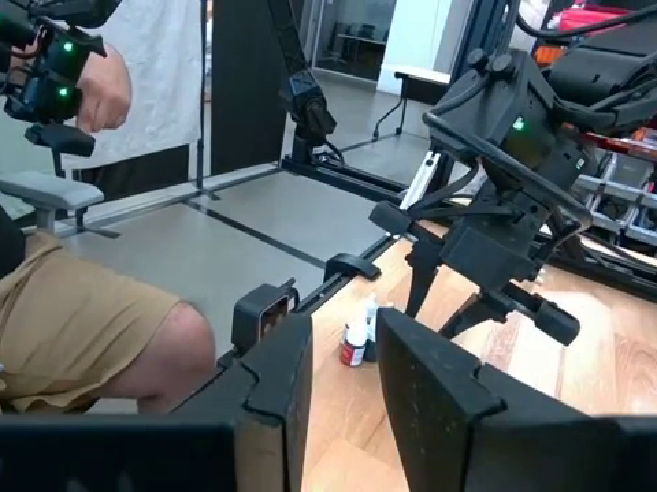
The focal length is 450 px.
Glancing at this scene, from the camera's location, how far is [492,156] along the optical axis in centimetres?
30.8

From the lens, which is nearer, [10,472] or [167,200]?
[10,472]

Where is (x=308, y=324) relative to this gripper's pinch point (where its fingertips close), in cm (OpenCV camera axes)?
(-0.8, -0.2, -1.7)

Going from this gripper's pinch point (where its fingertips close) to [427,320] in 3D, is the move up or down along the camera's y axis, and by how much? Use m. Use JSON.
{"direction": "down", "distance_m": 0.060}

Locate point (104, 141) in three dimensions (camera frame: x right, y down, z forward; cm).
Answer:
(-104.3, -48.8, 200.6)

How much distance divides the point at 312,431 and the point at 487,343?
0.732 feet

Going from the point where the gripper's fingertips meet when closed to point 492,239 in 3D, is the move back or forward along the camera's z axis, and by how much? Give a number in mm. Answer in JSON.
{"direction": "forward", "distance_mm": 216}

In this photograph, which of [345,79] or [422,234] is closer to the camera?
[422,234]

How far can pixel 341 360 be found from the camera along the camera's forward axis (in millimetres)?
393

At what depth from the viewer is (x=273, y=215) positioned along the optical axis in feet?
8.33

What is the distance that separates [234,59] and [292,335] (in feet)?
9.07

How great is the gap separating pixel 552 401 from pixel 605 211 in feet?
7.57

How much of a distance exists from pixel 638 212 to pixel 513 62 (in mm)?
2020

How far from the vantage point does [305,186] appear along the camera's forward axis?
3.05 metres

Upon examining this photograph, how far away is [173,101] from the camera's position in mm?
2276

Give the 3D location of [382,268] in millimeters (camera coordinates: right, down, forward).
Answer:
(66, 28, 559)

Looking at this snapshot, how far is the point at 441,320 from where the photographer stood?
18.96 inches

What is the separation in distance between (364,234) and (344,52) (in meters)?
3.28

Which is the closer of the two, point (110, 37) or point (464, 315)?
point (464, 315)

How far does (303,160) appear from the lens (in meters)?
0.81

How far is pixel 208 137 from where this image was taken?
8.630ft

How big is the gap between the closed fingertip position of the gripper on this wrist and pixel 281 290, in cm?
27.6

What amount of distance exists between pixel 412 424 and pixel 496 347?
16.09 inches

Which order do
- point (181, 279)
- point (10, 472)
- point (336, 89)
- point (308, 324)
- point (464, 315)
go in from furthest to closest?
point (336, 89) > point (181, 279) > point (464, 315) > point (308, 324) > point (10, 472)

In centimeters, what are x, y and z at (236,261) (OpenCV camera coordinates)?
(-42.7, 7.2, 203.0)

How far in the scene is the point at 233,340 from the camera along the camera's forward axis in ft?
1.21

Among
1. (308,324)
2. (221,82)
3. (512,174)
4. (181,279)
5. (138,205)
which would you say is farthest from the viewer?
(221,82)
